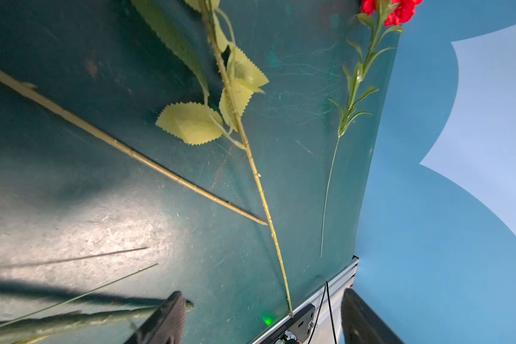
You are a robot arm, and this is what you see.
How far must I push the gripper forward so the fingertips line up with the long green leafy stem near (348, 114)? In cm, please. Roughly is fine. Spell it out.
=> twenty-three centimetres
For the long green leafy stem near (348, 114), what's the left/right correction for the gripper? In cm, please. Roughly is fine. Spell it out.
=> right by twelve centimetres
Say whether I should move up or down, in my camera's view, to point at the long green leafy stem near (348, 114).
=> up
